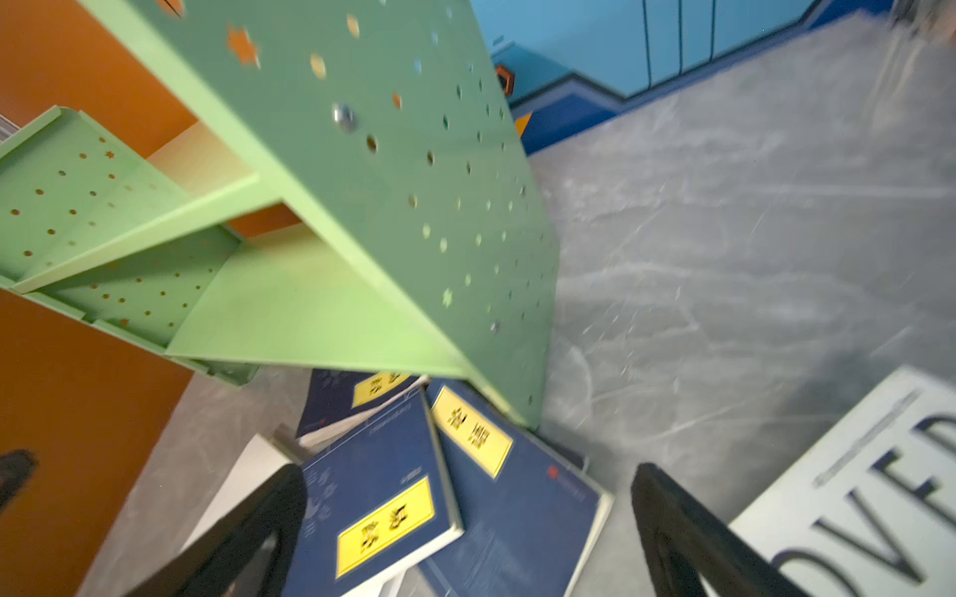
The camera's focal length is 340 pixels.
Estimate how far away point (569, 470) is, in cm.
24.0
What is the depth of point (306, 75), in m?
0.11
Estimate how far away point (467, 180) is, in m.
0.21
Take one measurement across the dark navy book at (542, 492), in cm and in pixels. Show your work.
Actual size ≈ 12.3 cm
Edge pixels: (454, 488), (610, 496)
Size in the image = √((610 − 454)² + (496 − 488)²) = 156 px
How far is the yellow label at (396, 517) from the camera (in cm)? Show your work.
Actual size ≈ 9.1 cm
Edge pixels: (337, 556), (430, 496)
Size in the image = √((430 − 337)² + (556 − 496)²) = 111 px
Depth = focal length × actual size ÷ size in the image = 340 × 9.1 ÷ 111 = 27.9 cm
